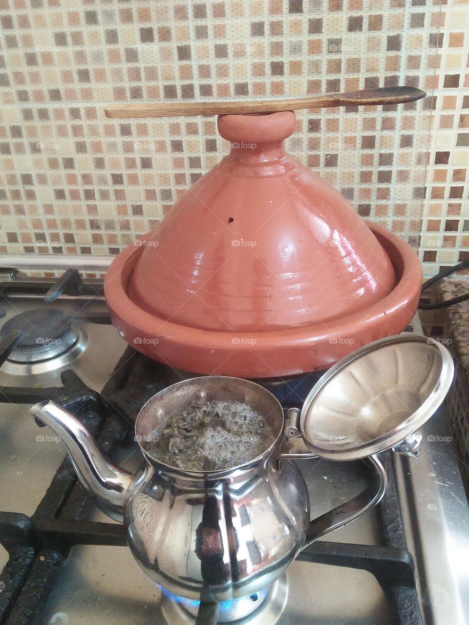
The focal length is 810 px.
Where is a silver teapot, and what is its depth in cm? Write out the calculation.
Pixel: (270, 485)
Opposite edges: (127, 529), (452, 375)
Span in the image = sqrt((452 - 127)^2 + (529 - 375)^2) = 360 px
Physical span: about 23.6 cm
Distance from the camera = focal length * physical span / span in the image = 810 * 23.6 / 360 = 53.1 cm
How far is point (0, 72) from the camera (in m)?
0.855
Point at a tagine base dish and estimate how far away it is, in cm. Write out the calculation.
Pixel: (263, 344)
Opposite edges: (122, 334), (413, 314)
Span in the image = sqrt((413 - 122)^2 + (334 - 314)^2) = 292 px
Physical span: about 22.5 cm
Distance from the camera = focal length * physical span / span in the image = 810 * 22.5 / 292 = 62.4 cm
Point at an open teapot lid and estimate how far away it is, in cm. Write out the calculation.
Pixel: (375, 397)
Opposite edges: (305, 442), (447, 350)
Span in the image = sqrt((447 - 305)^2 + (442 - 350)^2) = 169 px
Physical span: about 11.7 cm
Distance from the camera = focal length * physical span / span in the image = 810 * 11.7 / 169 = 56.1 cm
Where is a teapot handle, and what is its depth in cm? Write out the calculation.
Pixel: (344, 508)
Opposite edges: (285, 427), (359, 515)
Span in the image = sqrt((359 - 285)^2 + (515 - 427)^2) = 115 px
Physical span: about 7.9 cm
Distance from the camera = focal length * physical span / span in the image = 810 * 7.9 / 115 = 55.6 cm
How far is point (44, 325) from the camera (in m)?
0.826
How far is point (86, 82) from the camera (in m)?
0.843
